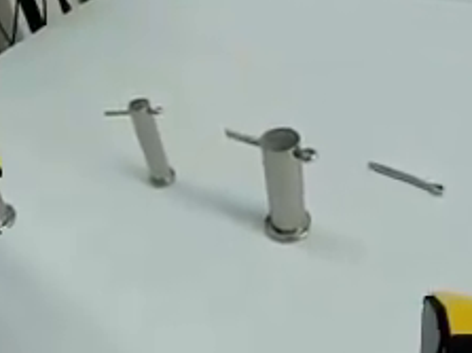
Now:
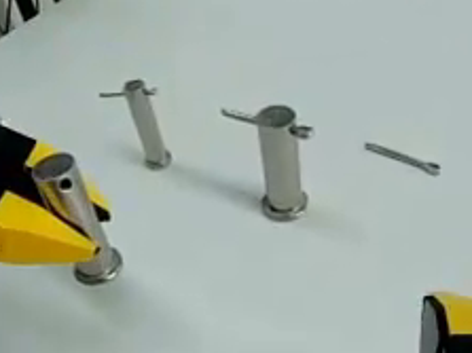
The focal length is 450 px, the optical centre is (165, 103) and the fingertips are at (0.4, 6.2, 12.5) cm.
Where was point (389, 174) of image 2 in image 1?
[393, 194]
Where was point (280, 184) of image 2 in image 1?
[284, 205]
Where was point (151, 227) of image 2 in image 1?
[154, 244]
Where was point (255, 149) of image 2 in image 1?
[258, 170]
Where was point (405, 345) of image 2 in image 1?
out of view
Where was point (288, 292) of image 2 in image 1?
[290, 313]
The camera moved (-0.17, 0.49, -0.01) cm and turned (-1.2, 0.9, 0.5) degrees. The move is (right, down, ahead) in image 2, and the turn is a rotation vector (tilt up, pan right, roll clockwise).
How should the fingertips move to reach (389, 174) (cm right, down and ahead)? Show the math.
In image 1: (393, 194)
Lens distortion: too large to triangulate
Depth by eye ≈ 24.2 cm
Right of the camera ≈ 13.3 cm
Down from the camera ≈ 4.3 cm
Offset = (right, down, depth) - fingertips = (13.3, 4.3, 24.2) - (0.4, 6.2, 12.5) = (12.9, -1.9, 11.7) cm
Between the fingers? no
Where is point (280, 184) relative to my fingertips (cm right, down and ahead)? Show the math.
In image 1: (284, 205)
Lens distortion: small
Without the rotation = (284, 205) rotated by (1.2, -0.9, -0.5) degrees = (277, 194)
Shift in y = 194 - 184 = 10 px
Pixels from centre = 194 - 103 = 91 px
Depth = (focal length · move down - pixels from centre · move ahead) / shift = (450 · 0.49 - 91 · (-0.01)) / 10 = (220.5 - (-0.91)) / 10 = 221.41 / 10 = 22.1 cm
Right of the camera ≈ 5.8 cm
Down from the camera ≈ 4.2 cm
Offset = (right, down, depth) - fingertips = (5.8, 4.2, 22.1) - (0.4, 6.2, 12.5) = (5.4, -2.0, 9.6) cm
Between the fingers? no
